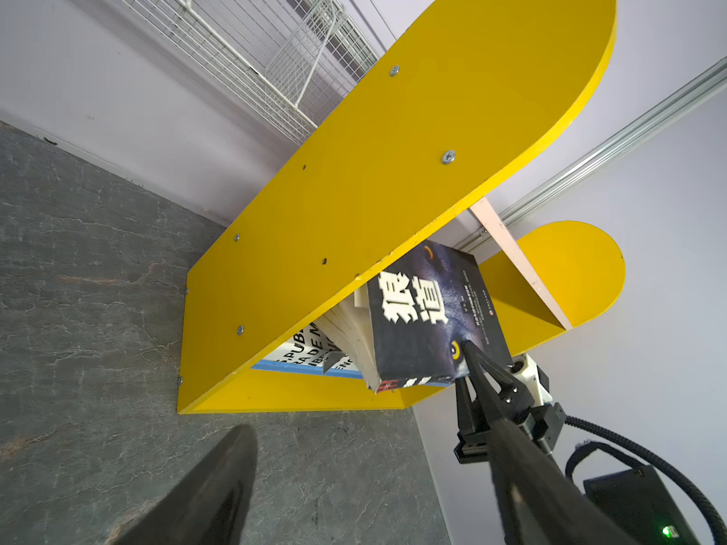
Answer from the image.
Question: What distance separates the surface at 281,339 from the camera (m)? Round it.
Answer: 0.29 meters

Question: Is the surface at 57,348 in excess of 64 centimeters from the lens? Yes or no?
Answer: No

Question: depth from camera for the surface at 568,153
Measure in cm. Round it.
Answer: 73 centimeters

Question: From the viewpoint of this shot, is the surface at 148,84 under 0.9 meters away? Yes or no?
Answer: Yes

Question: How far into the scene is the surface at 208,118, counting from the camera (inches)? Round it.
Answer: 19 inches

